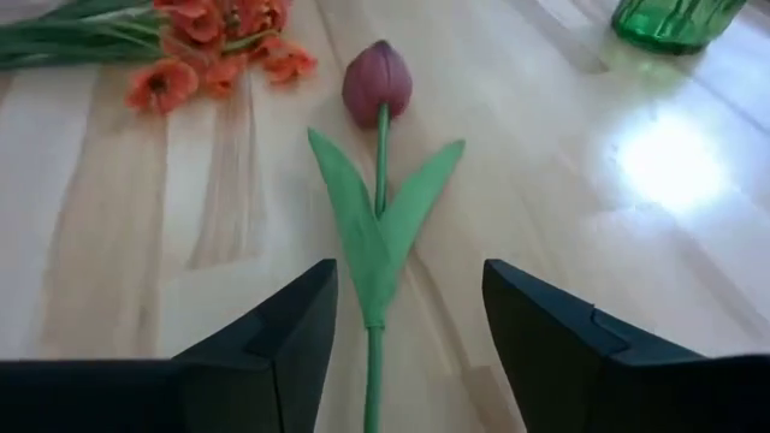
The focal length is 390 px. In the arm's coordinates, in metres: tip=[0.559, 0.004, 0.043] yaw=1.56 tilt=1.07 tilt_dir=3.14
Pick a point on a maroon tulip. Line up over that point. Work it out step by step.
Maroon tulip: pixel (378, 83)
Where the gripper would land: (412, 336)
Error right in the image ≈ -0.013 m
Error up in the image ≈ 0.115 m
Image right, in the arm's axes = (cos(yaw), sin(yaw)) = (cos(1.56), sin(1.56)) = (0.011, 1.000)
Image up, in the arm's axes = (-sin(yaw), cos(yaw)) = (-1.000, 0.011)
Move = error right × image right + error up × image up = -0.013 × (0.011, 1.000) + 0.115 × (-1.000, 0.011) = (-0.115, -0.012) m
Target = tip + move = (0.559, 0.004) + (-0.115, -0.012) = (0.444, -0.008) m
Length of the move = √((-0.115)² + (-0.012)²) = 0.116 m
Lined up before the move (within 0.02 m)? 0.116 ≥ 0.02, so no
